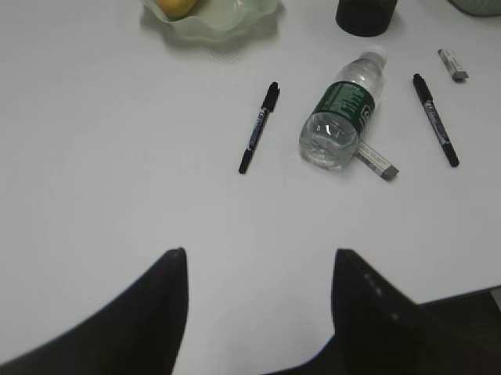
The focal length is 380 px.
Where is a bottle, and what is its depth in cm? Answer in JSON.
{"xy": [333, 130], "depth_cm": 38.9}
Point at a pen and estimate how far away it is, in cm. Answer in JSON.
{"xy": [419, 85], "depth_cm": 48.8}
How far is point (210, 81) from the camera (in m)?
0.497
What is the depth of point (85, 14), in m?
0.572
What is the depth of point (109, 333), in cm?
7.4
